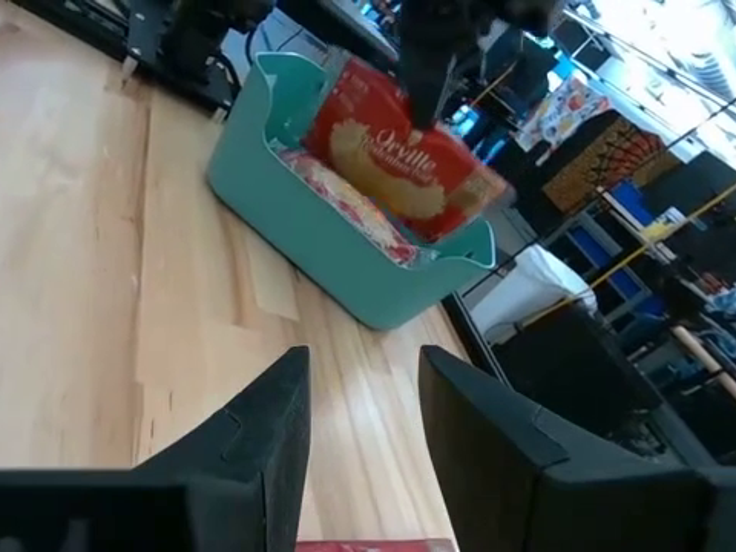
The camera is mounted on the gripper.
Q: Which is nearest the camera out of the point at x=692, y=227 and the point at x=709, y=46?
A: The point at x=692, y=227.
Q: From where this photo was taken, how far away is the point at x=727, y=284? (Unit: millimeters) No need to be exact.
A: About 2488 millimeters.
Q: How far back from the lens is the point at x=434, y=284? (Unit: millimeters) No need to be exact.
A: About 440 millimeters.
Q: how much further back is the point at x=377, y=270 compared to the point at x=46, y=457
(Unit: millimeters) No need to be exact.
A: About 228 millimeters.
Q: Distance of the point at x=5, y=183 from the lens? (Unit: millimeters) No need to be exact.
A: About 292 millimeters.
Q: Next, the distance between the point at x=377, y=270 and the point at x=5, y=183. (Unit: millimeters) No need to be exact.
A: About 281 millimeters.
